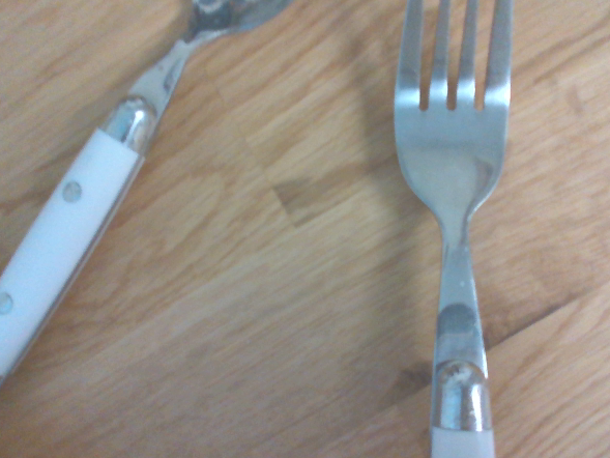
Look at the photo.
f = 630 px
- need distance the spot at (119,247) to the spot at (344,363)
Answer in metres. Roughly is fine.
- 0.07 m
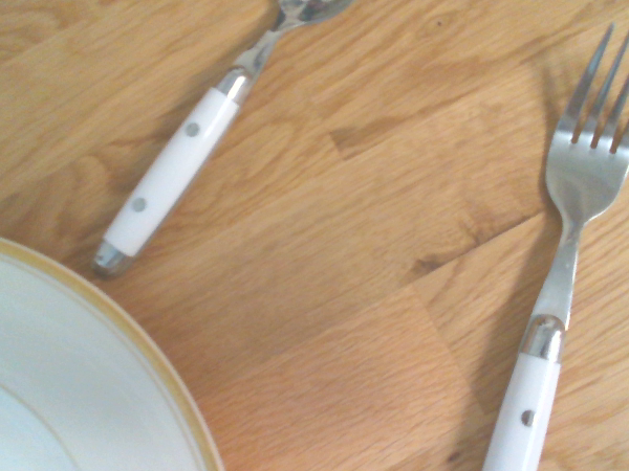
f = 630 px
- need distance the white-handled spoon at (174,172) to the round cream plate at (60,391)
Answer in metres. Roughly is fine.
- 0.08 m
